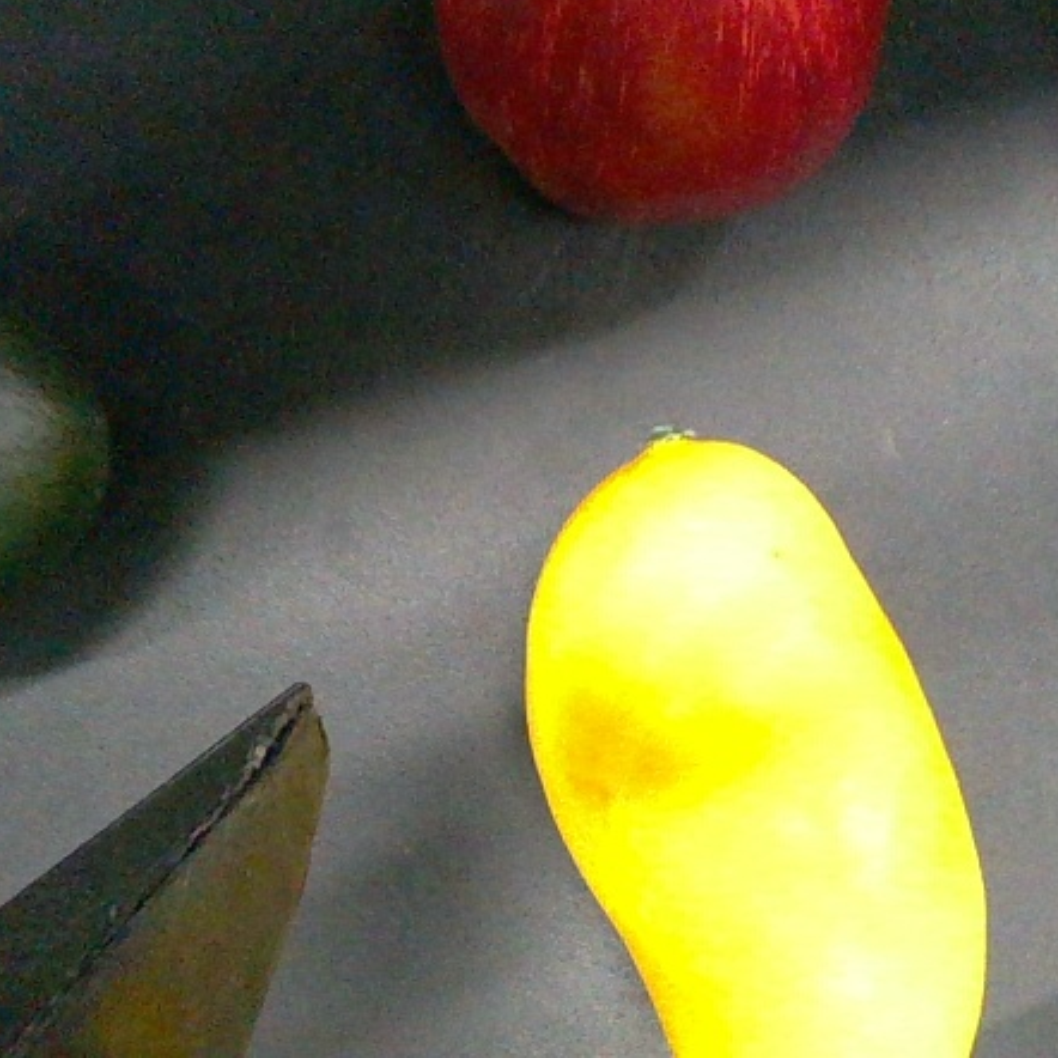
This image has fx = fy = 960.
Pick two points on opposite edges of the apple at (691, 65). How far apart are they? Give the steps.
Physical span ≈ 6.7 cm
Edges: (446, 65), (877, 65)
Span in the image = 877 − 446 = 431 px
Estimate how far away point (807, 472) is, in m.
0.183
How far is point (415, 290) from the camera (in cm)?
17.8
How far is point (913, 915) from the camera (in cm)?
12.5
